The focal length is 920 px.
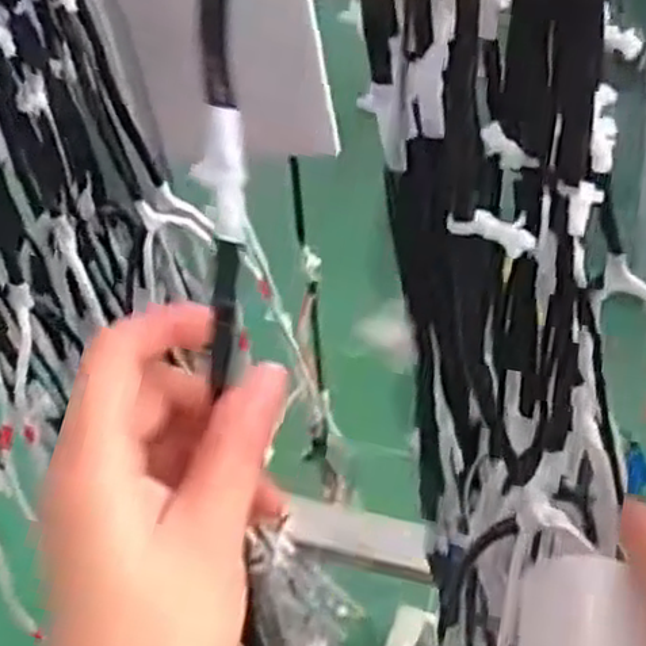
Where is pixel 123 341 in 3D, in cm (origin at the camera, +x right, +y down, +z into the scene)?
(-6.4, 0.6, 30.0)

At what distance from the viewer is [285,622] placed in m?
1.09

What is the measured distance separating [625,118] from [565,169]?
223.2 cm

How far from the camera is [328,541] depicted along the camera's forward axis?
110.9cm

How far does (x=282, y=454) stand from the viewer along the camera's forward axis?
1.10m

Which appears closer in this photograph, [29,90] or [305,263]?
[29,90]

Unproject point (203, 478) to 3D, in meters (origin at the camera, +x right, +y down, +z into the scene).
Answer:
(-0.037, 0.048, 0.290)

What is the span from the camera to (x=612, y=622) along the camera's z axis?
325 millimetres

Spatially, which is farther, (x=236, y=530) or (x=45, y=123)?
(x=45, y=123)

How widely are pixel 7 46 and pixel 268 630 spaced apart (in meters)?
0.77

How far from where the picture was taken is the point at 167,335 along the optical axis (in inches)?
12.33

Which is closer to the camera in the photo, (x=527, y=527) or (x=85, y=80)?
(x=527, y=527)

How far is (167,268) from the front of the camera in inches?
24.24

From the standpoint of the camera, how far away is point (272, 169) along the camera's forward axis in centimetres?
89.3

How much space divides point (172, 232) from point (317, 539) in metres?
0.59

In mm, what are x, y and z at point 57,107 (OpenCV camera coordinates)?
(-165, -134, 569)

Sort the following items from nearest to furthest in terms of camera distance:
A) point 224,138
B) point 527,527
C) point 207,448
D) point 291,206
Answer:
1. point 224,138
2. point 207,448
3. point 527,527
4. point 291,206

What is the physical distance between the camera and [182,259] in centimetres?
61.8

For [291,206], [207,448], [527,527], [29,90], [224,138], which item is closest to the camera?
[224,138]

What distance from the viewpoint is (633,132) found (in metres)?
2.44

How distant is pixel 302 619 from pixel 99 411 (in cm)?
87.5

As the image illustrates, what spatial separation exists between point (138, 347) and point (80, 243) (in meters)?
0.34
